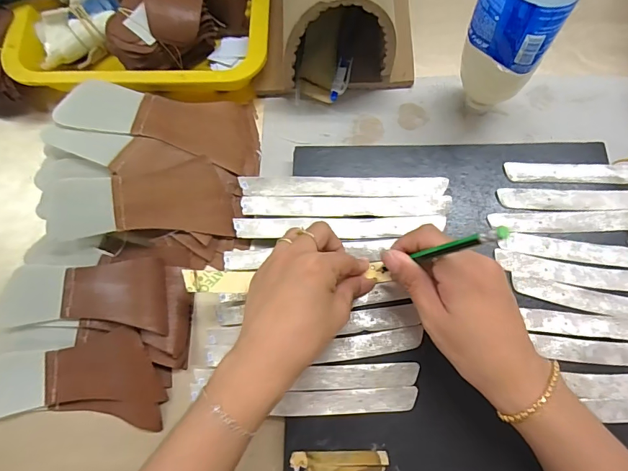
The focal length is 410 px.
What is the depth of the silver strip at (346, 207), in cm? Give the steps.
Endpoints: (241, 207), (451, 206)
Real size ~ 19.3 cm
Size in the image = sqrt((451 - 241)**2 + (207 - 206)**2) = 210 px
Depth = focal length * real size / size in the image = 410 * 19.3 / 210 = 37.7 cm
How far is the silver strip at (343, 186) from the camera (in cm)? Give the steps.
Endpoints: (239, 186), (448, 186)
Real size ~ 19.3 cm
Size in the image = 448 - 239 = 209 px
Depth = focal length * real size / size in the image = 410 * 19.3 / 209 = 37.9 cm
